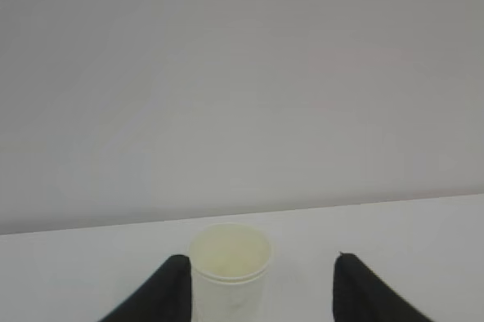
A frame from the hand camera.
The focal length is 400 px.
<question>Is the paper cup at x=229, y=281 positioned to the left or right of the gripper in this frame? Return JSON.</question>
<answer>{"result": "left"}</answer>
